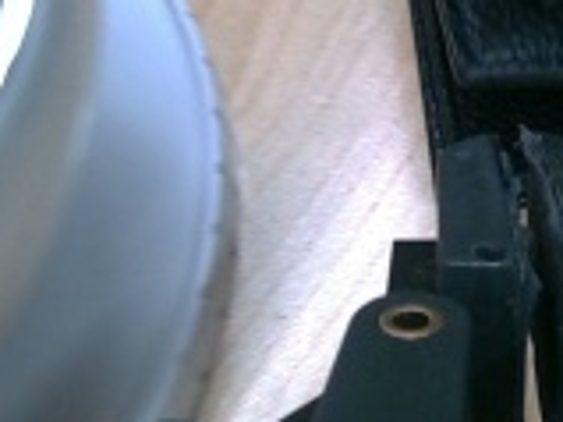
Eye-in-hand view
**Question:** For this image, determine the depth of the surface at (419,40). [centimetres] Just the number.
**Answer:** 13.7

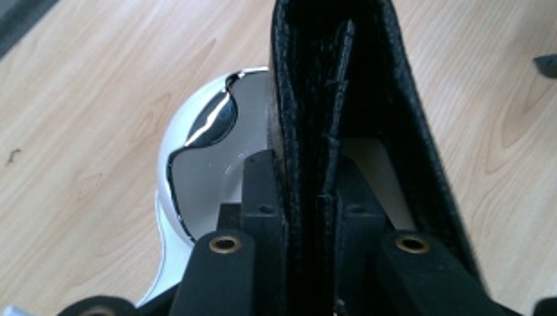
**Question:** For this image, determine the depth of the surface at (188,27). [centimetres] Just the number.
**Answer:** 39.4

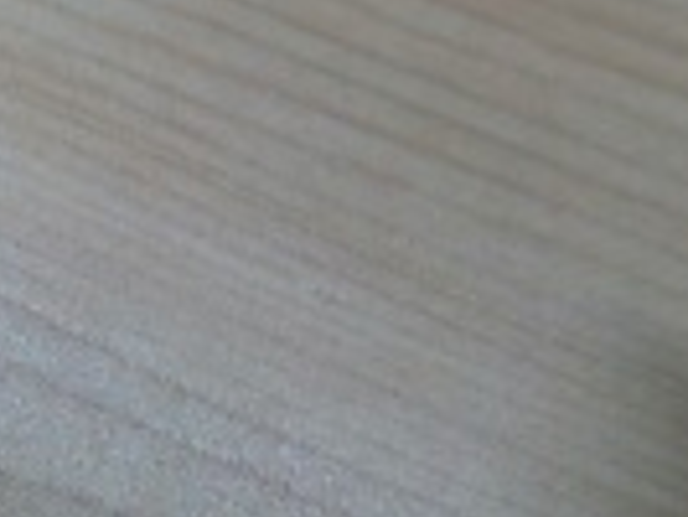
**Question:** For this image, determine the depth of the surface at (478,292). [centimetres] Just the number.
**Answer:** 11.6

